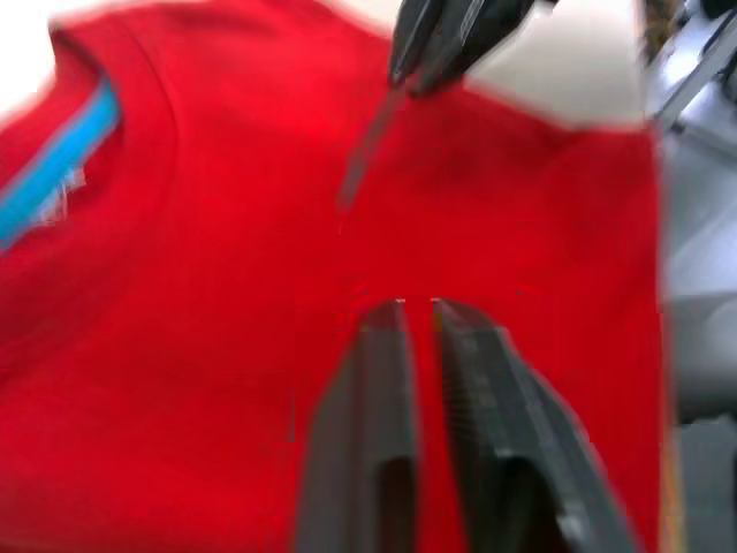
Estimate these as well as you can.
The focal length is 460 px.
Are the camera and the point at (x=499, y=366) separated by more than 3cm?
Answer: Yes.
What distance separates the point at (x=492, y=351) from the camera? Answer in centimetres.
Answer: About 7.2cm.
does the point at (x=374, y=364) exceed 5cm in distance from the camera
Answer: Yes.
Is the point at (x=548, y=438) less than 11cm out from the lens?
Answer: Yes.
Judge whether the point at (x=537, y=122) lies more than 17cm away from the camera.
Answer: Yes.
